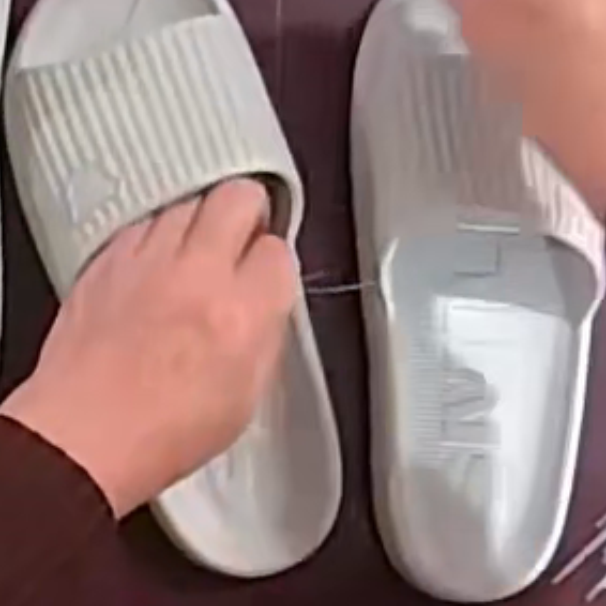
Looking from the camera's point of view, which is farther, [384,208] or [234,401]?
[384,208]

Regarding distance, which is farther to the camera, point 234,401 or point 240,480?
point 240,480

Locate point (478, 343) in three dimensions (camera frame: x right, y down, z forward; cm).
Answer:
(7.3, 1.7, 52.1)

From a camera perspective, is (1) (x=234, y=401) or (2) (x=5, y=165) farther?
(2) (x=5, y=165)

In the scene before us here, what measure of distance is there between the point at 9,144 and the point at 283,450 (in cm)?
16.6

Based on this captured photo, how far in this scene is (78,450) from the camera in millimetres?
408

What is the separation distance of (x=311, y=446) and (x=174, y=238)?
10.7 cm

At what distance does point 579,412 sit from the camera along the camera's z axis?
0.52 meters

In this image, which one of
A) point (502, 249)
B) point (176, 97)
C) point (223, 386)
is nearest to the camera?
point (223, 386)

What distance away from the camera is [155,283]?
1.424 feet

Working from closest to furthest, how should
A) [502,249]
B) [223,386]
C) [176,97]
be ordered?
1. [223,386]
2. [176,97]
3. [502,249]

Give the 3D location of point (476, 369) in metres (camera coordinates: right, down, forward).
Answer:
(0.072, 0.028, 0.520)

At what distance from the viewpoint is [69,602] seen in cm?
46.9

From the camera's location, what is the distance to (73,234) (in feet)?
1.53

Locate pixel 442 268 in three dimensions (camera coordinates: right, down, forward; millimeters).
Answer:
(57, -14, 507)

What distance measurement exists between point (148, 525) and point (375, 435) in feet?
0.33

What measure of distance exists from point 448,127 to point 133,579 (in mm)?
218

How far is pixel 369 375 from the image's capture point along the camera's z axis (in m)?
0.52

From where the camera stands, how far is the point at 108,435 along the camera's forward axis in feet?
1.35

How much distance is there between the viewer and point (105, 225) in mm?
458

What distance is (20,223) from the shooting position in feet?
1.64

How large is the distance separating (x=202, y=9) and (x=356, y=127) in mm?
81

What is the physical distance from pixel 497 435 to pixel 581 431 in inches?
1.35
